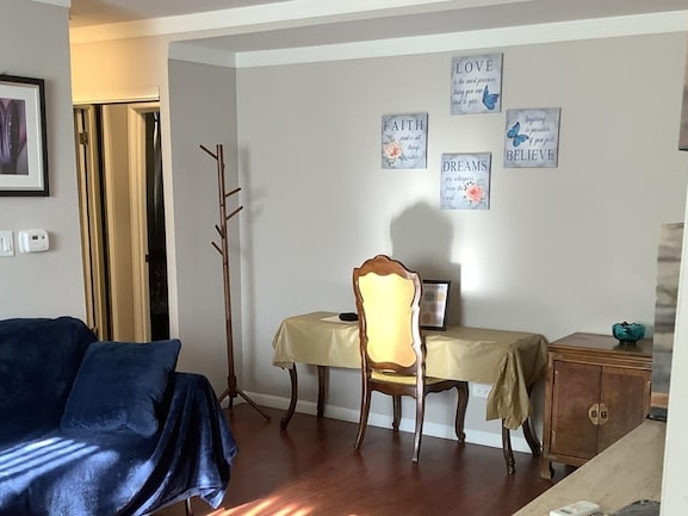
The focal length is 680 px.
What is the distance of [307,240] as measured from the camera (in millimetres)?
4462

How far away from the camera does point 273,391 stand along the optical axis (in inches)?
184

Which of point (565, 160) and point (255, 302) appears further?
point (255, 302)

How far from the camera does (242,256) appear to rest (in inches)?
183

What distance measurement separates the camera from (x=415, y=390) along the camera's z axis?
3.67 metres

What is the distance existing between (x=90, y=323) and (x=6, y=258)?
1673mm

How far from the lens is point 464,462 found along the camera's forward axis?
3.66m

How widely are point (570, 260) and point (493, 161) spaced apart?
695 millimetres

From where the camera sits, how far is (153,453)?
2679 millimetres

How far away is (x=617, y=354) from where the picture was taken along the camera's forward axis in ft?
10.6

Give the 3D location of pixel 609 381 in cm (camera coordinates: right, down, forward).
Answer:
(127, 59, 326)

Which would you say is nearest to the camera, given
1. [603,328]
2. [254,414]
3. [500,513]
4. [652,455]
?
[652,455]

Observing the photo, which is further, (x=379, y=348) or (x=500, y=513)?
(x=379, y=348)

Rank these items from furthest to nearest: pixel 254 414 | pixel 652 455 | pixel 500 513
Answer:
pixel 254 414
pixel 500 513
pixel 652 455

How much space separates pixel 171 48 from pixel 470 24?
1.74m

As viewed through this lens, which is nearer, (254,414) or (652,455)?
(652,455)

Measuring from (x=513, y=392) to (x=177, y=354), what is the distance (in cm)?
166

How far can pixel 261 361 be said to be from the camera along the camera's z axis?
473 centimetres

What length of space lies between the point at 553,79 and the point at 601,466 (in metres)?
2.66

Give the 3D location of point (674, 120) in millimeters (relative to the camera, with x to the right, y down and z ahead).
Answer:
(1650, -685, 3412)

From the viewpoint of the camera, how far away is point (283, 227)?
14.9 ft

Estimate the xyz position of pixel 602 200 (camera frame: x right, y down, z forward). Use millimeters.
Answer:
(1368, -303, 3606)

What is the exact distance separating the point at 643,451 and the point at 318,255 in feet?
9.96
